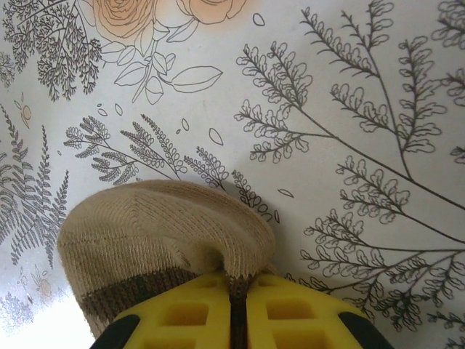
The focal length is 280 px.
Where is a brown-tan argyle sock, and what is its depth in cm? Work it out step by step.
Location: (138, 239)
Opposite edges: (65, 271), (266, 223)
Size in pixels = √((266 − 65)² + (271 − 223)²) = 207 px
Real size ≈ 6.6 cm
Depth = focal length × real size ÷ size in pixels = 280 × 6.6 ÷ 207 = 8.9 cm
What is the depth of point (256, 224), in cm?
8.4
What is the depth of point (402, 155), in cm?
6.9
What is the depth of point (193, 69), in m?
0.094
